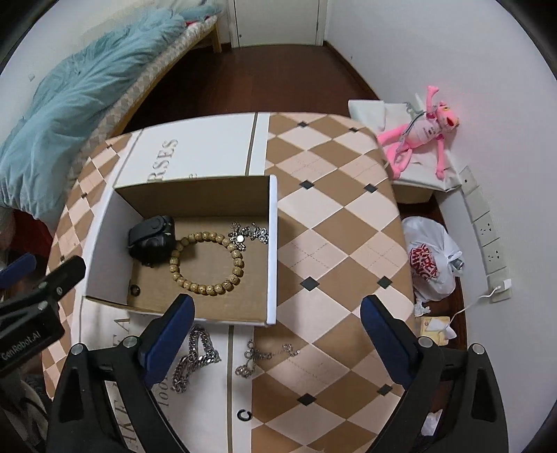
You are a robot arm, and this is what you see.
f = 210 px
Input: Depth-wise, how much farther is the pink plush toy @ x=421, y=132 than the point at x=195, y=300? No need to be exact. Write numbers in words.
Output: Thirty-five centimetres
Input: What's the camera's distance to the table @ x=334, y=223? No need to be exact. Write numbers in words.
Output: Twenty-four centimetres
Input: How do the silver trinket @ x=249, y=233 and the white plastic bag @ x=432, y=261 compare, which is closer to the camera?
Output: The silver trinket
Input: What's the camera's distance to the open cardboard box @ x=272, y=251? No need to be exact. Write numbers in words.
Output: Fifteen centimetres
